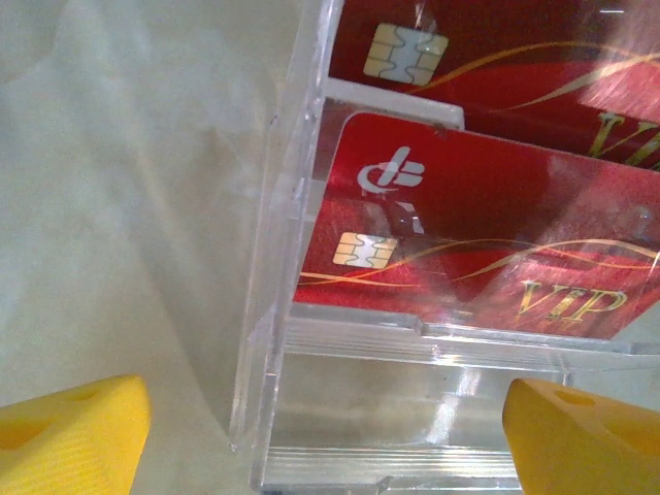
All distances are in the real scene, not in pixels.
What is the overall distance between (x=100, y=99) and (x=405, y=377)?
0.377 ft

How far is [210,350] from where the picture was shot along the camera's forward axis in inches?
4.38

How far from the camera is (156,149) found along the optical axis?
107 mm

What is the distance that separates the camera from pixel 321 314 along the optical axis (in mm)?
114

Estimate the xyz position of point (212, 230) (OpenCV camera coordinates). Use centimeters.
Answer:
(-3.0, -0.6, 11.0)

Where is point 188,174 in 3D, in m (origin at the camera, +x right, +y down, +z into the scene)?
(-0.036, -0.020, 0.109)

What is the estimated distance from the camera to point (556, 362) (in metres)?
0.132

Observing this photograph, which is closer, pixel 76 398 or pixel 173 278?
pixel 76 398

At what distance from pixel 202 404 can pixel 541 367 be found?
0.352 feet

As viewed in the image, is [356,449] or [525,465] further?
[356,449]

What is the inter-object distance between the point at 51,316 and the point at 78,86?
5.9 cm

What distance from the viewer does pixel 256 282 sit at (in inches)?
4.45

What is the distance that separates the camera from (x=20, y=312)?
0.102 m

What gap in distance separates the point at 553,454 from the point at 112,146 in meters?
0.122

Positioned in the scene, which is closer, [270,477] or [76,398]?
[76,398]

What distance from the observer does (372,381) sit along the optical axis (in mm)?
121

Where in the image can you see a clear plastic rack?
(270, 309)

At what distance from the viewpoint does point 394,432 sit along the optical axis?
0.123 meters
